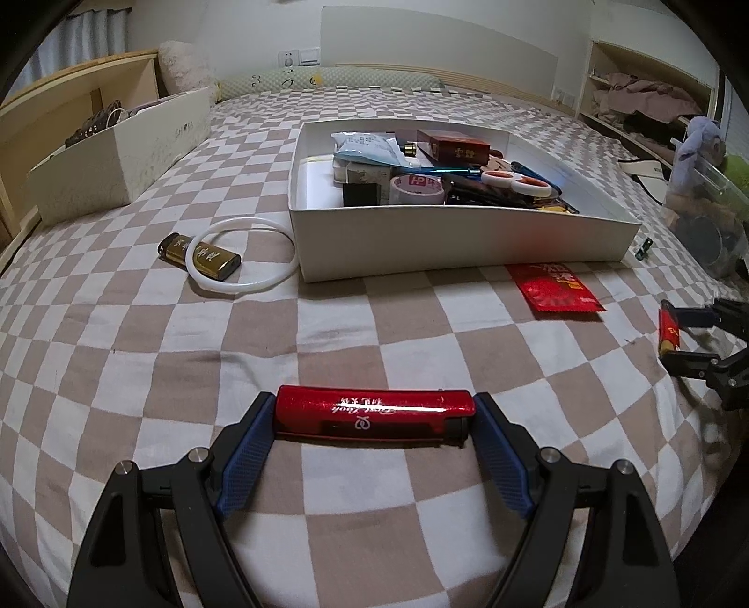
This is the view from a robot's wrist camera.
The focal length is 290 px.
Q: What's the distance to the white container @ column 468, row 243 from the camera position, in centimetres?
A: About 16.5 cm from the camera.
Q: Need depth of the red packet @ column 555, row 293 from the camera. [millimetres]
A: It's about 161 mm away.
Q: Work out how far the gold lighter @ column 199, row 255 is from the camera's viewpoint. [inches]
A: Maybe 6.5 in.
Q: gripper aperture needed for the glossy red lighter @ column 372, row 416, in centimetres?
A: That'd be about 2.0 cm.
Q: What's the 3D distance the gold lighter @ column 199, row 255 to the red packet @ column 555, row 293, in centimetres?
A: roughly 23.7 cm
